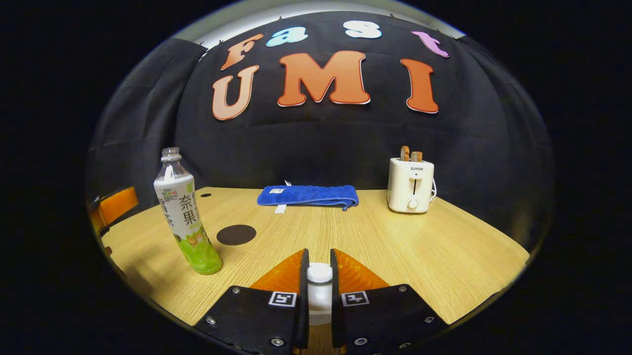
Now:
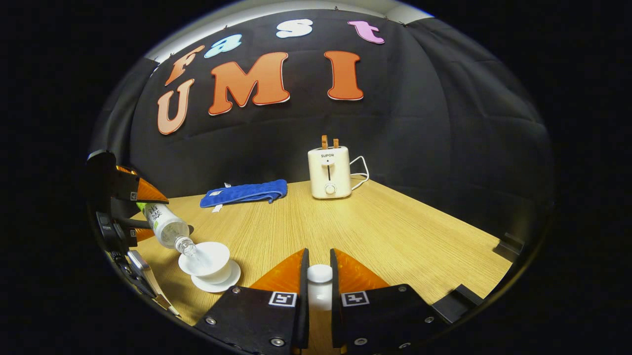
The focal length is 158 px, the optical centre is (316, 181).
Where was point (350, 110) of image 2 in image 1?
[425, 122]
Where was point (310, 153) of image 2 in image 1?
[395, 162]
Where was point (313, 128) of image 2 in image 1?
[388, 136]
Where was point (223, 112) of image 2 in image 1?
[295, 104]
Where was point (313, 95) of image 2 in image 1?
[392, 102]
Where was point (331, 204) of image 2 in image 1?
[409, 219]
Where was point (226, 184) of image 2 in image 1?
[286, 182]
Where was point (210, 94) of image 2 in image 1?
[280, 84]
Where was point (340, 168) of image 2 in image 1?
[426, 184]
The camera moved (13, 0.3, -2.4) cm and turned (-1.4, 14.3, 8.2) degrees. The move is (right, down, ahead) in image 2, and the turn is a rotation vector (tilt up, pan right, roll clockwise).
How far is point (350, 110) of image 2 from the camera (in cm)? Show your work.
Same point in image 1: (425, 122)
Lens distortion: too large to triangulate
Depth ≈ 60.7 cm
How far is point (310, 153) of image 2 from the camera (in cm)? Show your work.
Same point in image 1: (395, 162)
Lens distortion: too large to triangulate
Depth ≈ 46.6 cm
